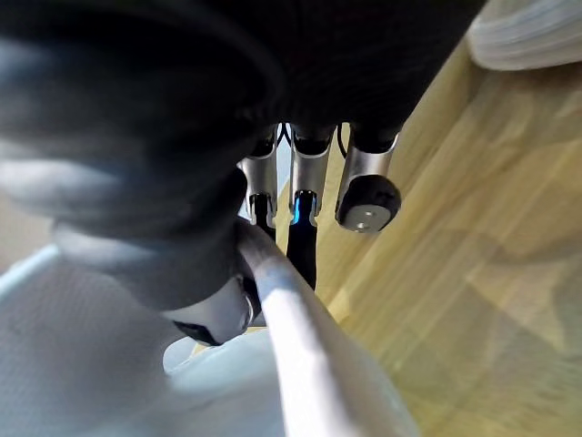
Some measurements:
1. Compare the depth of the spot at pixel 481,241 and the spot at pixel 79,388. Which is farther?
the spot at pixel 481,241
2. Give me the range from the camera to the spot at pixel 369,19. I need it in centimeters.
4.7cm
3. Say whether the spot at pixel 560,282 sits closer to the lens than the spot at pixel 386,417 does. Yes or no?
no
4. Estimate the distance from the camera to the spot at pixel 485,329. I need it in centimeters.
13.3cm
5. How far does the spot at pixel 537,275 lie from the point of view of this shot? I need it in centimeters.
12.3cm
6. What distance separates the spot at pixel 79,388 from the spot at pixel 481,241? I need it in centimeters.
18.6cm
